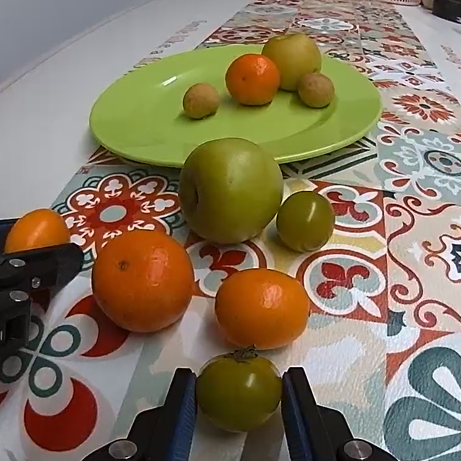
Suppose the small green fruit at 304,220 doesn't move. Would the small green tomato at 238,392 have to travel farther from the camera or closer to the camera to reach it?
Farther.
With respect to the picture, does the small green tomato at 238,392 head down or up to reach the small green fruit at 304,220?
Up.
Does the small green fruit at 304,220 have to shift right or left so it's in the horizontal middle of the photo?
Left.
